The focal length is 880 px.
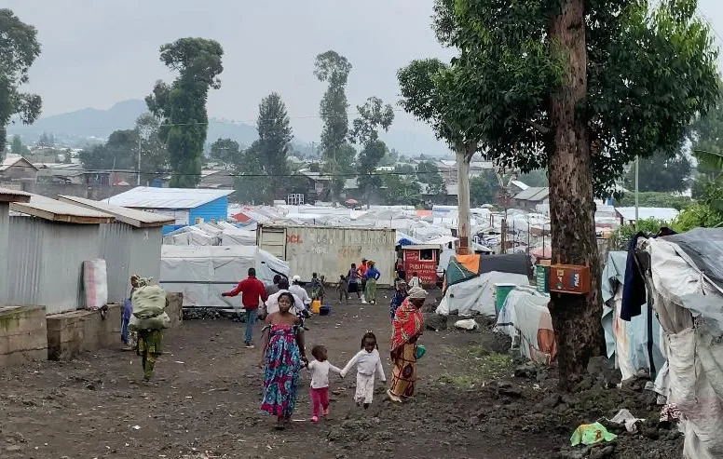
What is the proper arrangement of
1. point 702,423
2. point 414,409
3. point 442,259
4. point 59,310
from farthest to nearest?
point 442,259
point 59,310
point 414,409
point 702,423

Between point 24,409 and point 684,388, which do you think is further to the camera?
point 24,409

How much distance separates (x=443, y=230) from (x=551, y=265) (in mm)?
38377

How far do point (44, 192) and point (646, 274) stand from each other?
6012cm

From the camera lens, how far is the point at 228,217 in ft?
186

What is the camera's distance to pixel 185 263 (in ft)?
73.5

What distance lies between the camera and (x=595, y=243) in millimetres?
11422

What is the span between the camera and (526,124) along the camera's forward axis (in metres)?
11.7

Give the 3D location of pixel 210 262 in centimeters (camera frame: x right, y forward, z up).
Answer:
(-385, 2234, -83)

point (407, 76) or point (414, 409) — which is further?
point (407, 76)

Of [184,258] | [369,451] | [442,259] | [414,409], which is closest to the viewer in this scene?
[369,451]

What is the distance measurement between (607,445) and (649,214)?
116 feet

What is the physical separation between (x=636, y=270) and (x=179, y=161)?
65.4 m

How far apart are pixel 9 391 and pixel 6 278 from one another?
2.65 meters

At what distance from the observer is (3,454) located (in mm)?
7738

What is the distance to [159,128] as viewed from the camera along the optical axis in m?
77.2

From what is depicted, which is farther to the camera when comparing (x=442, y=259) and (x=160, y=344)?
(x=442, y=259)

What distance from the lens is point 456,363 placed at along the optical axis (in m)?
15.6

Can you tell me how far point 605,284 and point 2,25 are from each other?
196 feet

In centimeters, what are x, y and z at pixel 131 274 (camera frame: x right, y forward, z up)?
(-465, 1780, -91)

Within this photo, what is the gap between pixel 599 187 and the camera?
13008 millimetres

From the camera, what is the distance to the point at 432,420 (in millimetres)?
10156

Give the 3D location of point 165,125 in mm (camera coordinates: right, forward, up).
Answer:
(-14677, 65812, 7809)
